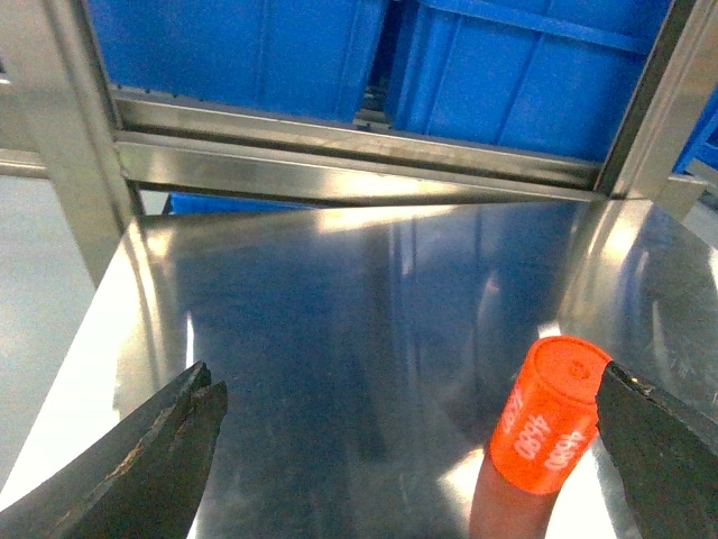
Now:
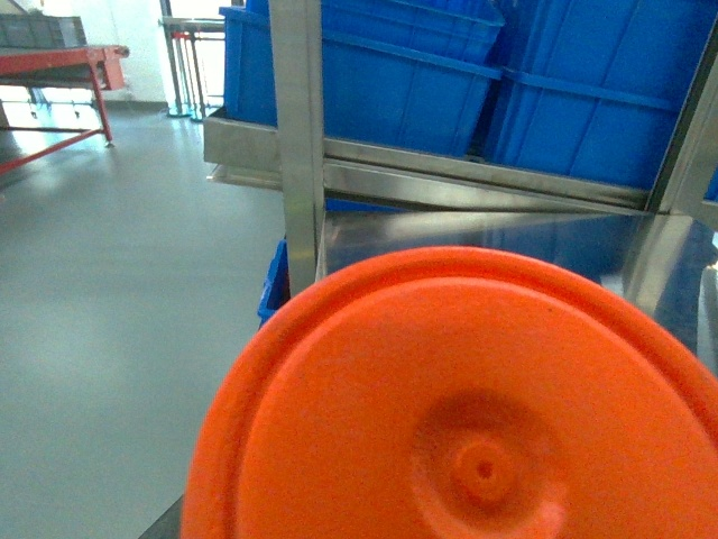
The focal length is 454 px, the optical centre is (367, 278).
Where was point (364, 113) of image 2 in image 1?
[196, 53]
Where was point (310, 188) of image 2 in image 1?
[99, 181]
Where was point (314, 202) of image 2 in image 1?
[114, 203]
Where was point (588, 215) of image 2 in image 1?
[523, 203]
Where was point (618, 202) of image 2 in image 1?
[561, 181]
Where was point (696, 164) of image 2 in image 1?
[665, 132]
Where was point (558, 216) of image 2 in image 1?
[483, 208]
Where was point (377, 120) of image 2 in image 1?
[219, 64]
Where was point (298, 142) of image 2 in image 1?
[54, 107]
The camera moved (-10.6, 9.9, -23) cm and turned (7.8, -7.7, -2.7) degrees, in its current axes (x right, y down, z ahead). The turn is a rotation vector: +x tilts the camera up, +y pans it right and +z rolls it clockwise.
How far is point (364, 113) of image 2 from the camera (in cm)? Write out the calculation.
Same point in image 1: (196, 53)
Lens distortion: small
Without the rotation = (196, 53) rotated by (-7.8, 7.7, 2.7) degrees = (278, 127)
Shift in x = 278 − 364 = -86 px
Pixels from centre = 278 − 367 = -89 px
Depth = (focal length × move right − pixels from centre × move ahead) ÷ shift = (454 × (-10.6) − (-89) × (-23)) ÷ (-86) = (-4812.4 − 2047) ÷ (-86) = -6859.4 ÷ (-86) = 79.8 cm
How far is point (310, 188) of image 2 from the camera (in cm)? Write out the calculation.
Same point in image 1: (99, 181)
Lens distortion: small
Without the rotation = (99, 181) rotated by (-7.8, 7.7, 2.7) degrees = (183, 238)
Shift in x = 183 − 310 = -127 px
Pixels from centre = 183 − 367 = -184 px
Depth = (focal length × move right − pixels from centre × move ahead) ÷ shift = (454 × (-10.6) − (-184) × (-23)) ÷ (-127) = (-4812.4 − 4232) ÷ (-127) = -9044.4 ÷ (-127) = 71.2 cm
